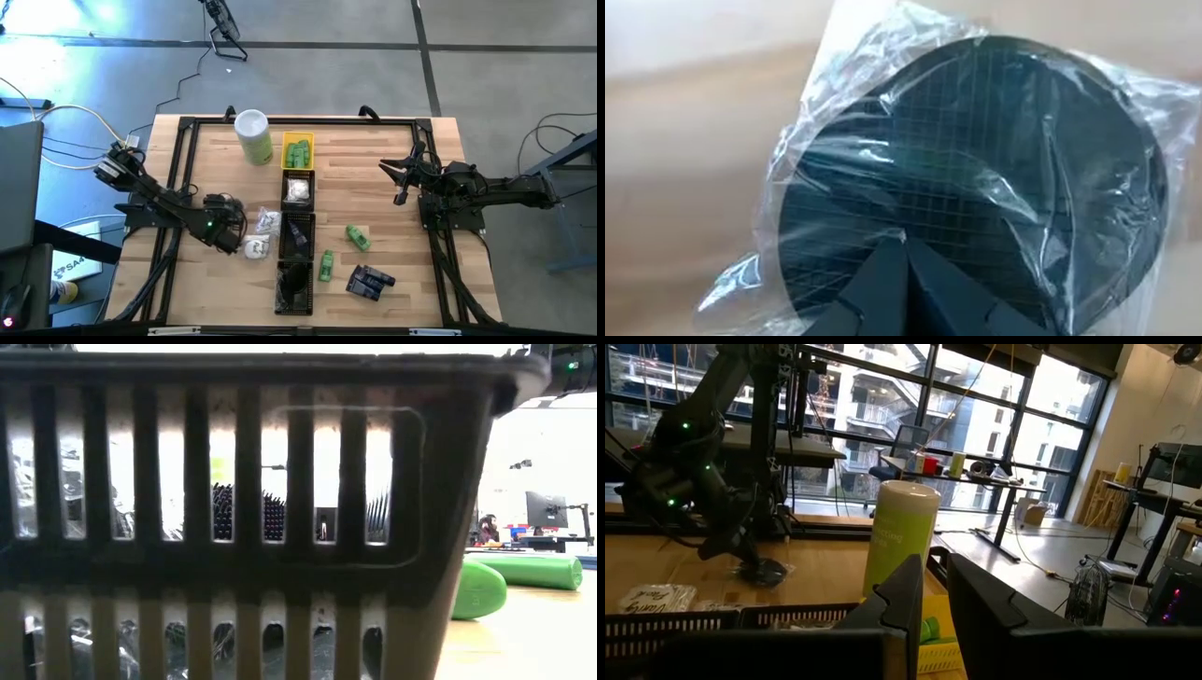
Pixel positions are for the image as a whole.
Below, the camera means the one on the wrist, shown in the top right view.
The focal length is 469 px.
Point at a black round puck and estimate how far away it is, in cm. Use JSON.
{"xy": [998, 163], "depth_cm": 10.7}
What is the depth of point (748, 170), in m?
0.118
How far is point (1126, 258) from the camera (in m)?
0.102
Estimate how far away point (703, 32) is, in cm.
12.5
